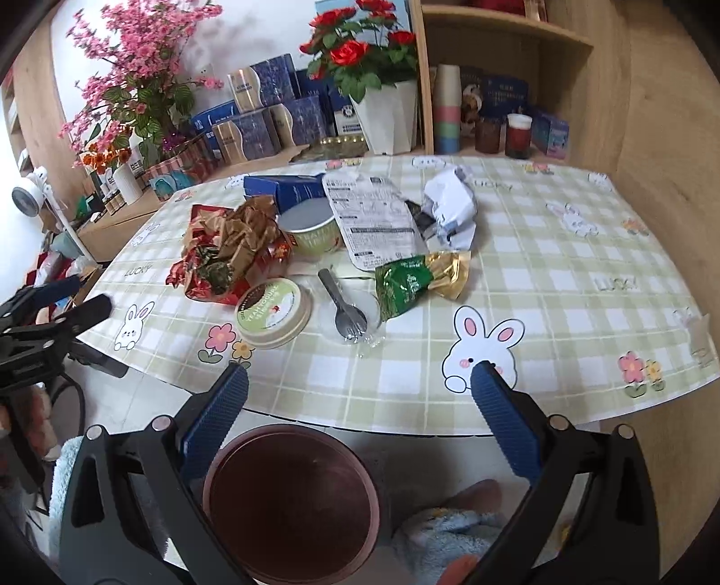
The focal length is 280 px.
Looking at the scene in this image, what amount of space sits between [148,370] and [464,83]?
3.074 feet

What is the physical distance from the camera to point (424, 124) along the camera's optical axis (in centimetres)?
55.0

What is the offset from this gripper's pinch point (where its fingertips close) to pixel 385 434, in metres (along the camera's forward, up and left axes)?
(0.076, -0.084, -0.019)

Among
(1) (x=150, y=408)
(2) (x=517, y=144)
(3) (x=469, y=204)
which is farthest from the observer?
(1) (x=150, y=408)

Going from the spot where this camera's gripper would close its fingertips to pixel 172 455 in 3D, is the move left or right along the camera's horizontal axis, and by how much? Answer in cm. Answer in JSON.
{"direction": "left", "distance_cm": 5.4}

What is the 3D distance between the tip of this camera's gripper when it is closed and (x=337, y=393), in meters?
0.118

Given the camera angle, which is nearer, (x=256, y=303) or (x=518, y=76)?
(x=256, y=303)

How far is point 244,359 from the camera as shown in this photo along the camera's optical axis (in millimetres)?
266

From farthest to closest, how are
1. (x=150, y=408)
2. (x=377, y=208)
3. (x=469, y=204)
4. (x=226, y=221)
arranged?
(x=150, y=408) > (x=377, y=208) > (x=469, y=204) > (x=226, y=221)

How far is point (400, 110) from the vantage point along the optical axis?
0.543 metres

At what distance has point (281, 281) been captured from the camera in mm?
312

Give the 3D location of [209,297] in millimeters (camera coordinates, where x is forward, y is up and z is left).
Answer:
(270, -9, 165)

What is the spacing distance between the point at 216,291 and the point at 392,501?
0.597m

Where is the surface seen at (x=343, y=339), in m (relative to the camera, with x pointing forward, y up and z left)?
(0.269, -0.050, 0.017)

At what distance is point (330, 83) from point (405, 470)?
1.111 metres

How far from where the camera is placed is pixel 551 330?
9.22 inches

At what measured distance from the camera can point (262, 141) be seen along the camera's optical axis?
0.774 metres

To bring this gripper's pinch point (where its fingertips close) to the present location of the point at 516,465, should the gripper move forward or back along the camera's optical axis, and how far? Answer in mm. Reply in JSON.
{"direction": "back", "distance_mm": 65}

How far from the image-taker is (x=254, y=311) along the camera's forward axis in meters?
0.286

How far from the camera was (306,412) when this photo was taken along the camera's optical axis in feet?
0.725

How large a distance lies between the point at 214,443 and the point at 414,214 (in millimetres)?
350

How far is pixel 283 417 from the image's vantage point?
221 millimetres

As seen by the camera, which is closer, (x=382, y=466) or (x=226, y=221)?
(x=226, y=221)

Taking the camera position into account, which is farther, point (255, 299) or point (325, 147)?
point (325, 147)

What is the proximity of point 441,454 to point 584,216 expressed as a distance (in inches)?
24.02

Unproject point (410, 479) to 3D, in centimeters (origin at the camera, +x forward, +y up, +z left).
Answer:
(54.4, -45.9, -11.8)

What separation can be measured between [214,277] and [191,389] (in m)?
0.125
